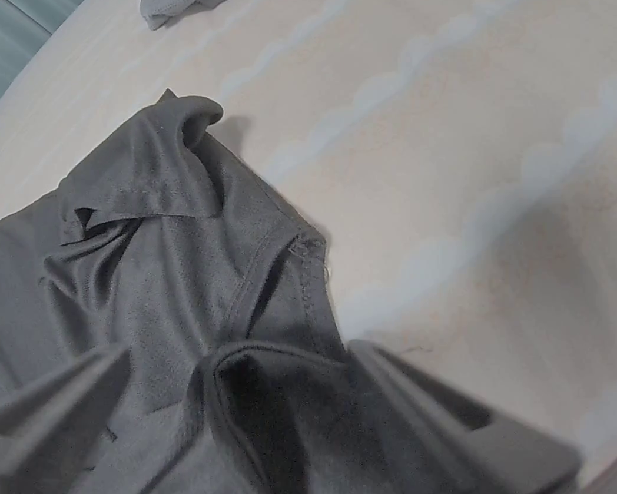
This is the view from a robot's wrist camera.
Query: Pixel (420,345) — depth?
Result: 10.3 cm or so.
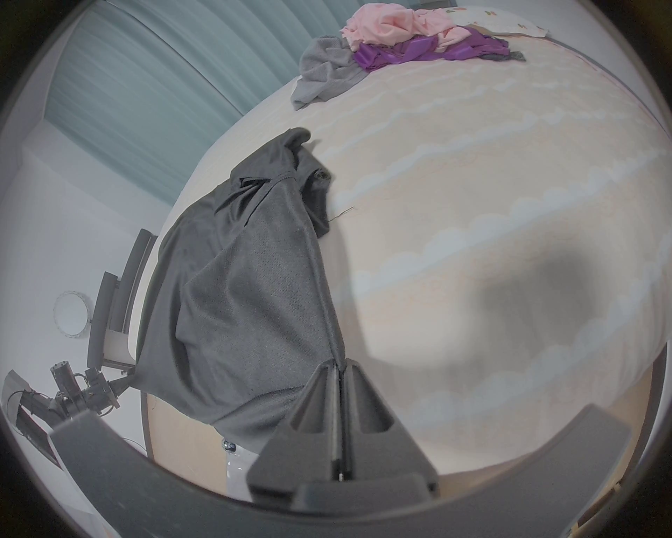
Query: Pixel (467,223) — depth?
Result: 8.6 cm or so.
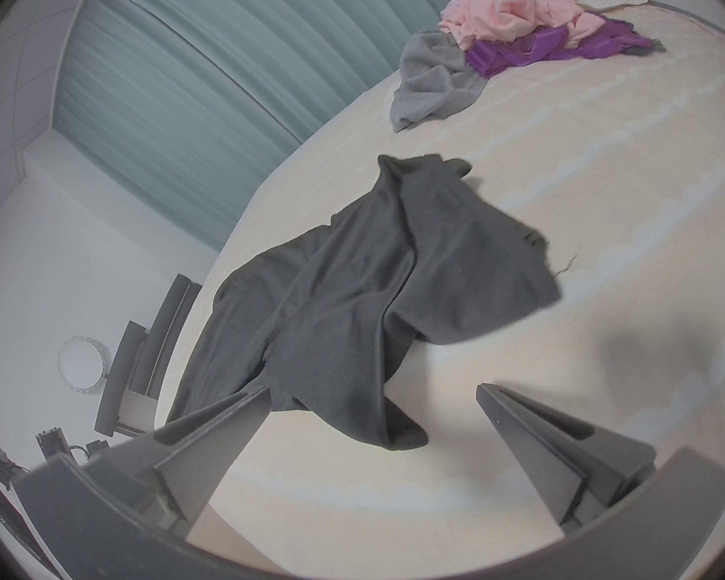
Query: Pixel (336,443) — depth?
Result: 13.6 cm or so.
